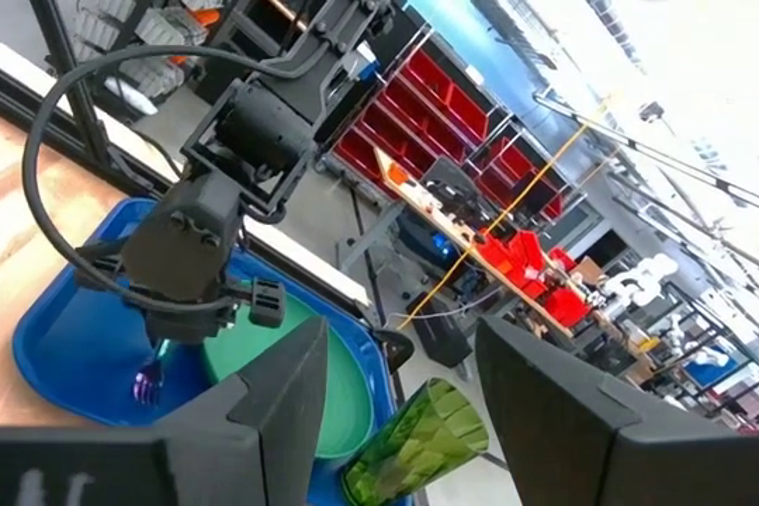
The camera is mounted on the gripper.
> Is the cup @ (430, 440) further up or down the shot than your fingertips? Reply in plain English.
The cup @ (430, 440) is further down in the shot.
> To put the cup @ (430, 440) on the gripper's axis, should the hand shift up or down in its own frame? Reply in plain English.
For pointing at the cup @ (430, 440), the required vertical shift in the gripper's frame is down.
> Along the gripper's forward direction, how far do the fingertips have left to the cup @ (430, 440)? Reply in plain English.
252 mm forward.
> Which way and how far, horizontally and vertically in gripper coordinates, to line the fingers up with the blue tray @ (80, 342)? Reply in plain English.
The gripper should go 253 mm left and 155 mm down.
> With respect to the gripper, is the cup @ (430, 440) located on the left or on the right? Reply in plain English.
Right, judging by the image.
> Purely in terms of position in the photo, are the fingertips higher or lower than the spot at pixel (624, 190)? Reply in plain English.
The fingertips are lower in the photo.
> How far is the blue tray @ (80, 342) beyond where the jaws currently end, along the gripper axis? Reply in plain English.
250 mm in the pointing direction.
